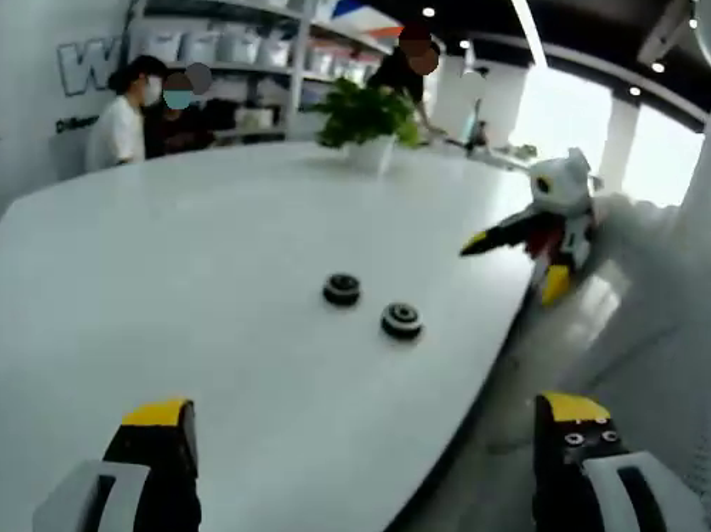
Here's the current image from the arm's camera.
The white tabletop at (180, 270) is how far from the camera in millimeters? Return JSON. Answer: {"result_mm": 309}
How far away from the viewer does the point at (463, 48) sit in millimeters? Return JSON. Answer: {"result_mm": 4031}
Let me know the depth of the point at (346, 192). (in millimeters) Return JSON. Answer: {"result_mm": 622}
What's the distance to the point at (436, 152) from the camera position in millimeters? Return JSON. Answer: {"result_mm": 1402}
